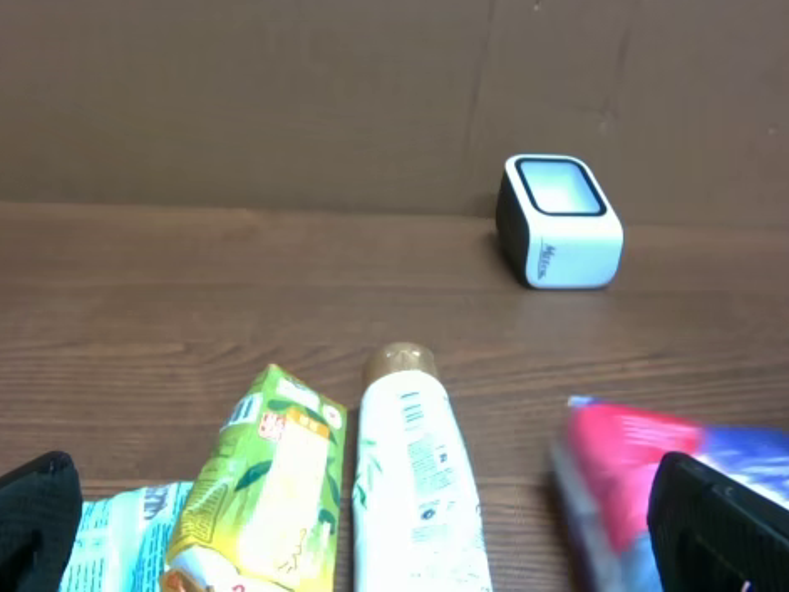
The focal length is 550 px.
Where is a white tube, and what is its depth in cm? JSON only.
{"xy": [417, 530], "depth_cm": 23.4}
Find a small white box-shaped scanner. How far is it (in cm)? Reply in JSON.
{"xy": [556, 220], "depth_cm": 47.9}
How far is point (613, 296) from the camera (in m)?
0.497
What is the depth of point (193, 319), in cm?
42.5
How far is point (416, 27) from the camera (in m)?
0.540
